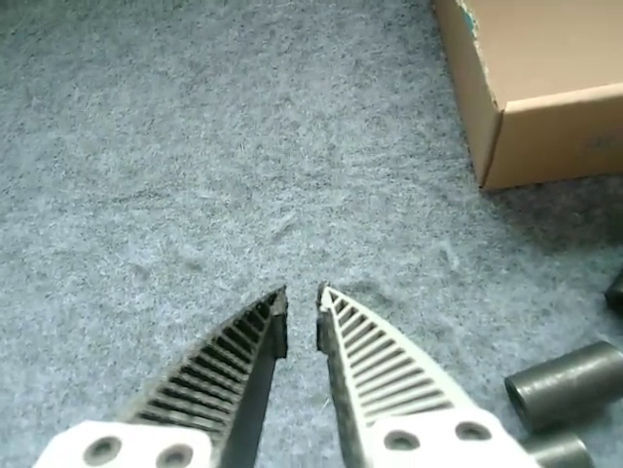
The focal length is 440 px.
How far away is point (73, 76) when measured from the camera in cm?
27.5

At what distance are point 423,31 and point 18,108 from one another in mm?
247

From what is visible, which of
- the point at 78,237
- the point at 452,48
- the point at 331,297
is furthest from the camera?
the point at 78,237

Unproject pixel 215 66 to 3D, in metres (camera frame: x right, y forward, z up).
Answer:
(-0.054, 0.250, 0.094)

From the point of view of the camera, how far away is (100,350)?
19.5 cm

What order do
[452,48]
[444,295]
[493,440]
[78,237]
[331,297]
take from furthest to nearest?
[78,237] → [452,48] → [444,295] → [331,297] → [493,440]

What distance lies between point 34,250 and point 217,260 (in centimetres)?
10.3

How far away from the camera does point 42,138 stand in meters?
0.259

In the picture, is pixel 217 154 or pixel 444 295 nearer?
pixel 444 295

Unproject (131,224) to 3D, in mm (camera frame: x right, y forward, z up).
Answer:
(-89, 219, 5)

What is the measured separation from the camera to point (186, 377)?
0.300 ft

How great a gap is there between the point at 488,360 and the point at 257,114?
157 millimetres

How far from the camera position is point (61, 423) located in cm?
18.5

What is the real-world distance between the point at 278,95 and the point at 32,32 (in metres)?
0.204

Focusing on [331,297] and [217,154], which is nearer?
[331,297]

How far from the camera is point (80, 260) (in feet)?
0.711

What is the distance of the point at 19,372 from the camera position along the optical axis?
199 millimetres

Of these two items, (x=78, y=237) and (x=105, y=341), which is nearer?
(x=105, y=341)

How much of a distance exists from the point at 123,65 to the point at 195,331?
17.7 centimetres

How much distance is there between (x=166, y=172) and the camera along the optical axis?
0.227 meters

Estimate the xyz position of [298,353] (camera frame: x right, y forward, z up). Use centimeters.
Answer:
(-0.5, 17.4, -4.7)

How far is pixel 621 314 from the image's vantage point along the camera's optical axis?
154 mm

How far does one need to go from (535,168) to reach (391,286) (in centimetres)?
7.0
